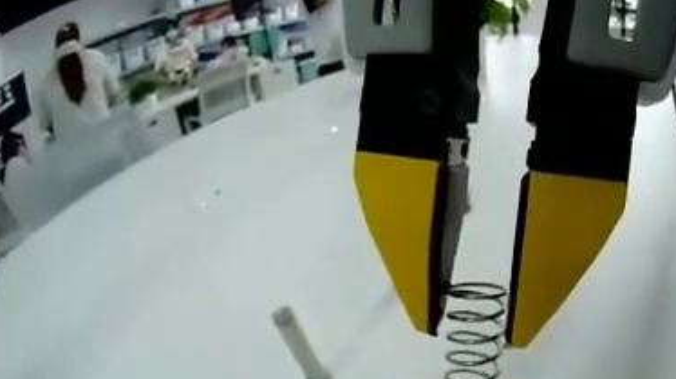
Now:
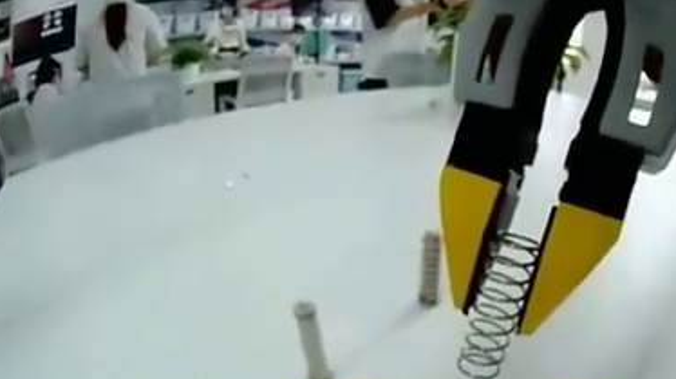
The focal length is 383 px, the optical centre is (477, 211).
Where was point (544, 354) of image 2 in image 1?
hidden
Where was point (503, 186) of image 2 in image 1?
moved
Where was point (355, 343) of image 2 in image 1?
[345, 336]
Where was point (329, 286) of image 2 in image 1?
[312, 286]
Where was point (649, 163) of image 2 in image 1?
moved
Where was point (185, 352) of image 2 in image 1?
out of view
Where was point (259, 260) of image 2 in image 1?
[241, 274]
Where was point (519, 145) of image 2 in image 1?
moved
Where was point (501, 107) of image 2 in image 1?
moved
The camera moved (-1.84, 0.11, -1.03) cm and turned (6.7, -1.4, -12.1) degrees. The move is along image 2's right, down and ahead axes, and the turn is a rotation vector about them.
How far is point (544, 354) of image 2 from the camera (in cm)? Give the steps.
In image 1: hidden, so can't triangulate
Depth by eye ≈ 24.4 cm
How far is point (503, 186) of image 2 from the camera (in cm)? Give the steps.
In image 1: it moved, so can't triangulate
Depth by eye ≈ 11.8 cm
